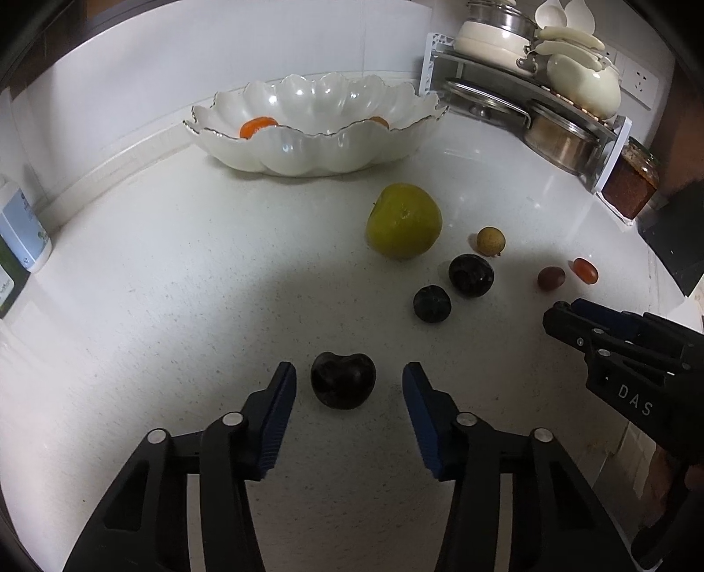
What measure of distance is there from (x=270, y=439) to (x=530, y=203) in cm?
31.5

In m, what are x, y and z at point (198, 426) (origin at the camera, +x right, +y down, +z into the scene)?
(-0.076, 0.064, 0.110)

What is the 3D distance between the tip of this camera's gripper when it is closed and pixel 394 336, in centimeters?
3.2

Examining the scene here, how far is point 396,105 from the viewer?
0.282 m

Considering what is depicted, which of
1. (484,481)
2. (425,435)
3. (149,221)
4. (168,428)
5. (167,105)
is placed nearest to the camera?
(484,481)

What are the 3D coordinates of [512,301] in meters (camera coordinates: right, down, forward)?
(0.111, 0.002, 0.160)

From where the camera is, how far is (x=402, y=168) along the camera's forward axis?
250 mm

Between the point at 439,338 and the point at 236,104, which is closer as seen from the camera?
the point at 439,338

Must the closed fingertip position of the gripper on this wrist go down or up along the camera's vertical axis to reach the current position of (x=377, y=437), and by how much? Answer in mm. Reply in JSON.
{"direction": "down", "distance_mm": 30}

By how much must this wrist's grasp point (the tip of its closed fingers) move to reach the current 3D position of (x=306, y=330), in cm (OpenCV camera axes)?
(-2.2, -1.7, 1.4)

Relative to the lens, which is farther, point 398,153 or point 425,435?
point 398,153

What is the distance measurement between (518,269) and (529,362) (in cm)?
7.7

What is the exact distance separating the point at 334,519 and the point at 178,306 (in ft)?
0.491

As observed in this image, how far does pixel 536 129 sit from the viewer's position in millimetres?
323

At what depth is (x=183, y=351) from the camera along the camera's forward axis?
13.2cm

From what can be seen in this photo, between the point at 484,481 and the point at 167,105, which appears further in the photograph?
the point at 167,105

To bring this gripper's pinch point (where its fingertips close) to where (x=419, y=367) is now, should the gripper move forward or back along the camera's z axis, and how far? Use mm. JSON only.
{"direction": "back", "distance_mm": 24}

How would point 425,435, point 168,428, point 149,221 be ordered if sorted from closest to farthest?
point 425,435, point 168,428, point 149,221

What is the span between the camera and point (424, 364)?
0.444ft

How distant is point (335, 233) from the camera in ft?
0.619

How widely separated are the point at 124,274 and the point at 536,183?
0.462 m

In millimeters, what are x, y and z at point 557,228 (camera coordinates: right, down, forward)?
(220, -74, 217)

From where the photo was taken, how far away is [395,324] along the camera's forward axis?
0.149m

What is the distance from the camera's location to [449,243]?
0.616 ft

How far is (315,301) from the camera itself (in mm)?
156

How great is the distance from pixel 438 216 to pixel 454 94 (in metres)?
0.547

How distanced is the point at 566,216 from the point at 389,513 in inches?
13.41
